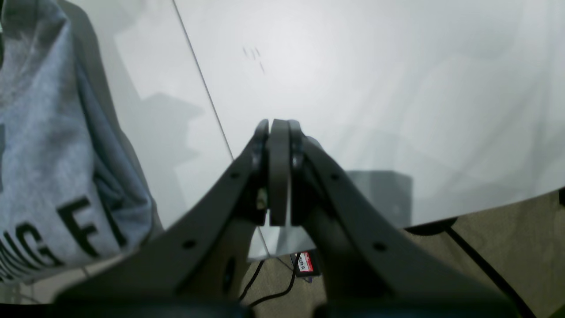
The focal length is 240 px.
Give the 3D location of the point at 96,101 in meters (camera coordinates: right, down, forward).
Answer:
(-0.122, -0.038, 0.157)

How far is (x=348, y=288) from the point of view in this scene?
0.064 metres

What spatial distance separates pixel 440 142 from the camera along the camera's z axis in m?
0.135

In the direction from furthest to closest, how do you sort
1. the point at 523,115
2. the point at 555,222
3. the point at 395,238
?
1. the point at 555,222
2. the point at 523,115
3. the point at 395,238

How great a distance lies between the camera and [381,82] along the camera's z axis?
13.4 cm

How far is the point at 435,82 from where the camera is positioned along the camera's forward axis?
0.130 meters

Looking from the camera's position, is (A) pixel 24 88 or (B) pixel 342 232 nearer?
(B) pixel 342 232

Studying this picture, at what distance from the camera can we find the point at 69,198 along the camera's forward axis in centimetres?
14.7

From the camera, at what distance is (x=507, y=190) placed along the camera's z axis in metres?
0.135

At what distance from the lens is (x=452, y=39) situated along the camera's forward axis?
4.89 inches

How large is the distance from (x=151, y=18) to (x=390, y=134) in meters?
0.157

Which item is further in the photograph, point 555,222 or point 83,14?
point 555,222

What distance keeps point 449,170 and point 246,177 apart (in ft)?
0.396

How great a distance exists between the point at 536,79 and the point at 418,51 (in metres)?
0.061

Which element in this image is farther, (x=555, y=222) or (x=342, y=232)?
(x=555, y=222)

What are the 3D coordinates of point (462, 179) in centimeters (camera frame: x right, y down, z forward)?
(10.2, 1.1, 13.7)

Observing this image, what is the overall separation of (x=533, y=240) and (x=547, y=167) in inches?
36.50

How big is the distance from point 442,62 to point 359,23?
4.9 cm

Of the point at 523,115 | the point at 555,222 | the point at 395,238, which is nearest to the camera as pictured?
the point at 395,238

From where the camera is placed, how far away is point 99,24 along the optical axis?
0.490ft

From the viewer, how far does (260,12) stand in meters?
0.136

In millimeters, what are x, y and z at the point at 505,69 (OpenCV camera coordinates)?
(115, -46, 123)

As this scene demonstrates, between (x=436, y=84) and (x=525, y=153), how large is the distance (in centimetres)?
6.2
